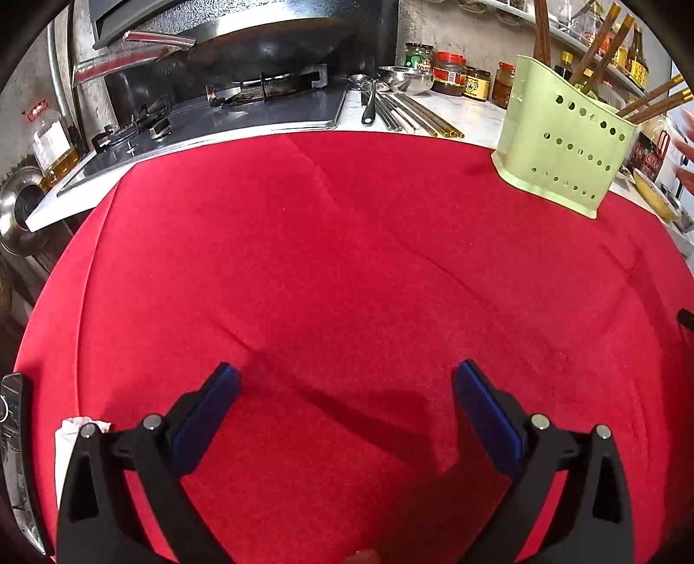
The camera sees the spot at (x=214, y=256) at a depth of 6.3 inches.
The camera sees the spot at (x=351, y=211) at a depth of 7.2 inches.
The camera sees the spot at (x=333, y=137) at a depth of 10.3 inches.
